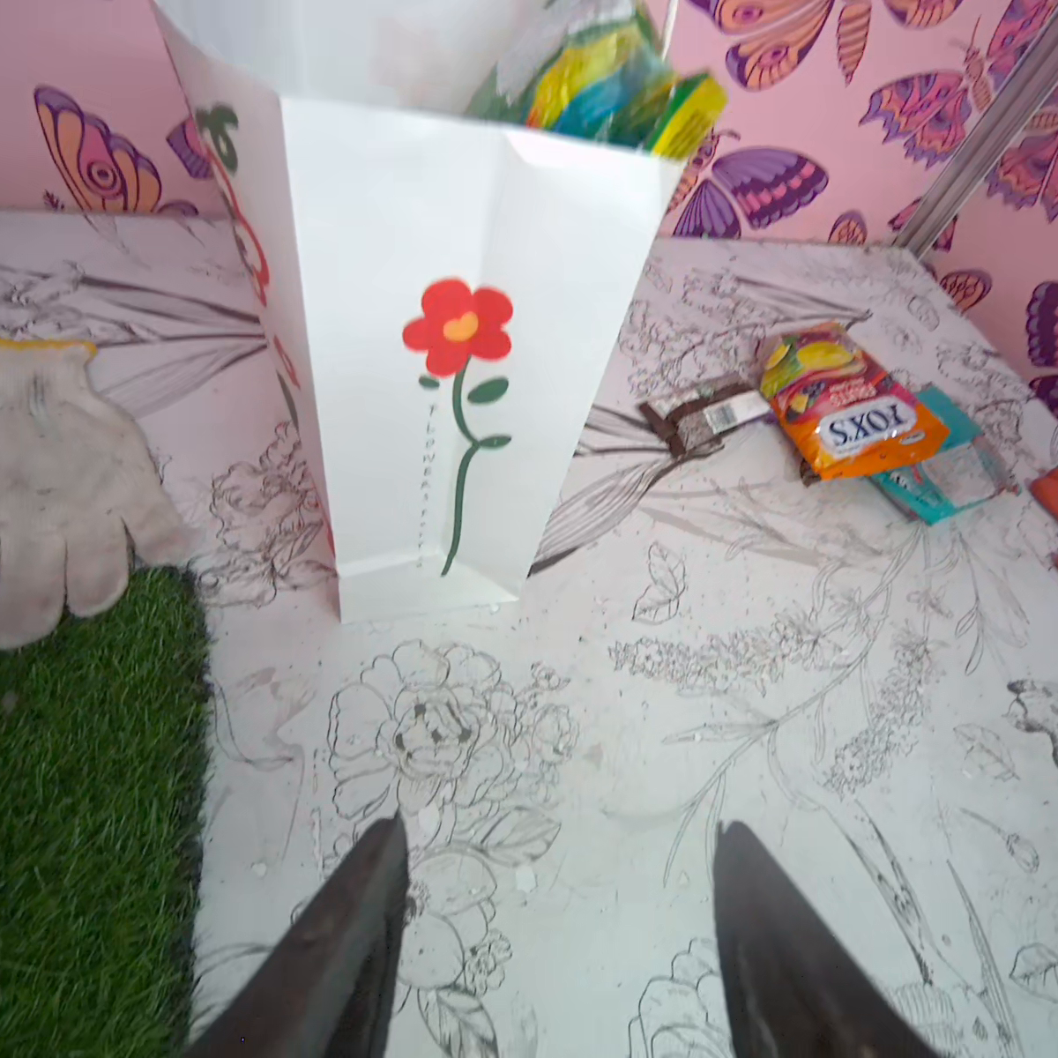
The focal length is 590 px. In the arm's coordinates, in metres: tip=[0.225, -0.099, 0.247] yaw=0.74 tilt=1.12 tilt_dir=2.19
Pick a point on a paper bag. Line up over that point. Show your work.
Paper bag: pixel (459, 321)
Going straight down, the gripper lands at: (432, 946)
Offset right in the picture ~ -0.025 m (measured parallel to the ground, though from here the point appears right of the landing spot)
Offset up in the picture ~ 0.162 m
Picture right, in the arm's axes = (cos(yaw), sin(yaw)) = (cos(0.74), sin(0.74)) = (0.738, 0.674)
Picture up, in the arm's axes = (-sin(yaw), cos(yaw)) = (-0.674, 0.738)
Move = offset right * picture right + offset up * picture up = -0.025 * (0.738, 0.674) + 0.162 * (-0.674, 0.738) = (-0.128, 0.103) m
New position = tip + move = (0.225, -0.099) + (-0.128, 0.103) = (0.097, 0.004) m
Distance to move = sqrt((-0.128)**2 + 0.103**2) = 0.164 m
Lined up before moving (within 0.02 m)? 0.164 >= 0.02, so no
